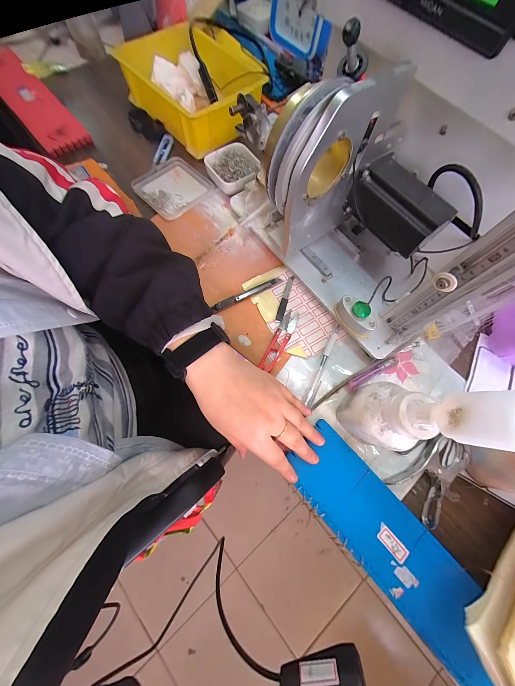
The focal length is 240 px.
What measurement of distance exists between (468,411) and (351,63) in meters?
0.327

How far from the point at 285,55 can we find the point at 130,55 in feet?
1.007

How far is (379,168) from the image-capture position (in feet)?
0.966

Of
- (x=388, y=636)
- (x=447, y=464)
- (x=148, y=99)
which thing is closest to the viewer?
(x=447, y=464)

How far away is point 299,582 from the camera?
0.786 m

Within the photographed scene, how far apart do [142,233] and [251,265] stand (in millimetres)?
177

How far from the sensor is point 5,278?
20.1 centimetres

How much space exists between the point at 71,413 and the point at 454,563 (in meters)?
0.420

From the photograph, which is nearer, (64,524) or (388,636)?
(64,524)

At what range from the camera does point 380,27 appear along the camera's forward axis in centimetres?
21.3

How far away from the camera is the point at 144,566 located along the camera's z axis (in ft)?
2.602

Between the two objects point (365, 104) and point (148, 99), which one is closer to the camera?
point (365, 104)

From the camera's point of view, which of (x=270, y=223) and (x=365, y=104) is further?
(x=270, y=223)

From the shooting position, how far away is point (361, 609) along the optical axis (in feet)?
2.530

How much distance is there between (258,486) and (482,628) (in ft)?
2.515

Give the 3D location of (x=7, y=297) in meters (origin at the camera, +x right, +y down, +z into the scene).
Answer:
(-0.201, -0.037, 0.196)

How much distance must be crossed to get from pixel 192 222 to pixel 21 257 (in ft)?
0.886

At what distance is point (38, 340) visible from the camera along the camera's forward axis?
209 millimetres

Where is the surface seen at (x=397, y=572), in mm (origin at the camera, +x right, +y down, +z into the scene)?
(150, 246, 260)

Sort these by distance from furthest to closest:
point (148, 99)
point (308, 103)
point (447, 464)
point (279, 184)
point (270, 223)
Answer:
1. point (148, 99)
2. point (270, 223)
3. point (447, 464)
4. point (279, 184)
5. point (308, 103)

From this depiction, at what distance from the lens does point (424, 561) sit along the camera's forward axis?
26.3 centimetres

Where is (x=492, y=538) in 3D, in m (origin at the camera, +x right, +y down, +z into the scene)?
(0.271, 0.226, 0.280)

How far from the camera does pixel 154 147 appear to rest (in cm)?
46.4
